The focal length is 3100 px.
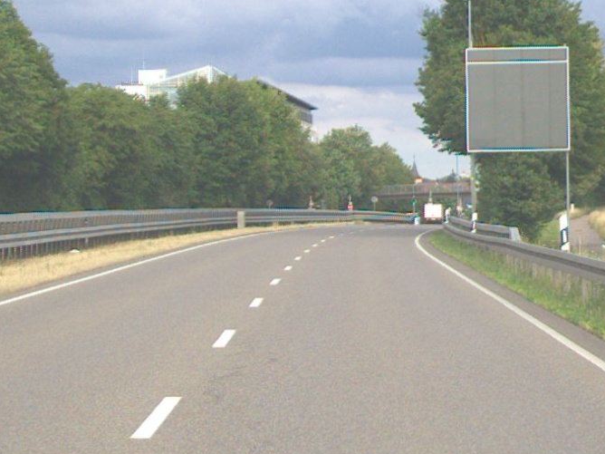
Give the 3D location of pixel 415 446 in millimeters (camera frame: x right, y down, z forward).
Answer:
(700, 1357, 19301)

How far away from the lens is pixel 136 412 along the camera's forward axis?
22.0 metres

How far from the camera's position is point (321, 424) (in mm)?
21054

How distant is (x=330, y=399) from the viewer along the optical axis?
23.4 metres

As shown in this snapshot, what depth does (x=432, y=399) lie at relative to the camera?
2344 cm

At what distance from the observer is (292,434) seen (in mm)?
20183

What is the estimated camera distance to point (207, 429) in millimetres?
20338

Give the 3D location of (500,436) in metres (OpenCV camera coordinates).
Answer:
(1.28, 1.34, 20.05)

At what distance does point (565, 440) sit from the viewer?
1965 cm

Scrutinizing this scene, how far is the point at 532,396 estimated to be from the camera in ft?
78.8

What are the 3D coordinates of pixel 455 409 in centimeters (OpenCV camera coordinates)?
(110, 130, 2236)

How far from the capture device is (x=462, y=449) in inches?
741
